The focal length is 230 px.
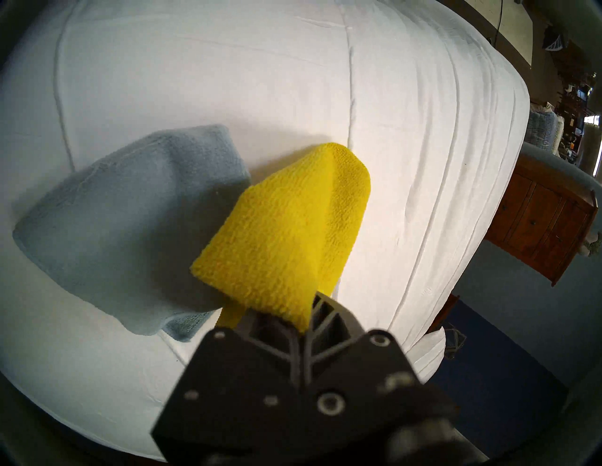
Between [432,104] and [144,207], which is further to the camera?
[432,104]

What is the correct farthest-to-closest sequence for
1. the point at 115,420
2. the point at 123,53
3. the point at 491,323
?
the point at 491,323, the point at 115,420, the point at 123,53

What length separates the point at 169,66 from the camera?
12.0 cm

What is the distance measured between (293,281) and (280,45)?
164 mm

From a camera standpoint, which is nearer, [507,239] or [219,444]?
[219,444]

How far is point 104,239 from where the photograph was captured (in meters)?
0.115

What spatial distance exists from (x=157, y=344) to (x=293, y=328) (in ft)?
0.613

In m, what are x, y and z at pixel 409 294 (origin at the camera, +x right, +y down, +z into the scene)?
(0.287, 0.172, 0.568)

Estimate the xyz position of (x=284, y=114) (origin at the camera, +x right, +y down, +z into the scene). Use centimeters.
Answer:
(-1.0, -8.7, 17.1)

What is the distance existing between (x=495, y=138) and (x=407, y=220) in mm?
314

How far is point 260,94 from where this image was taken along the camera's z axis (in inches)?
6.10

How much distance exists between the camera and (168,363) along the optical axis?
219mm

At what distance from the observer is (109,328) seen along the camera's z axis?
0.163 metres

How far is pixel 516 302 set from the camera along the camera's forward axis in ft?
5.785

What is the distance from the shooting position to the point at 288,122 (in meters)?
0.175

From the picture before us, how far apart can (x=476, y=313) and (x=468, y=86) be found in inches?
107.58

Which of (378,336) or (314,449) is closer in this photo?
(314,449)

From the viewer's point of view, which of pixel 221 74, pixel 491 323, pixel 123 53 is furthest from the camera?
pixel 491 323

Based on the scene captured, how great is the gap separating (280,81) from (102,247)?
16.0 centimetres

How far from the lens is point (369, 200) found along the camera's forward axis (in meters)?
0.276

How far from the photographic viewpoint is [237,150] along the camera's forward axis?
0.163 m

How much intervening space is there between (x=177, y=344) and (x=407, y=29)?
429 millimetres

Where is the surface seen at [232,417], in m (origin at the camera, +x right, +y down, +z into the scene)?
(-0.015, 0.043, 0.045)
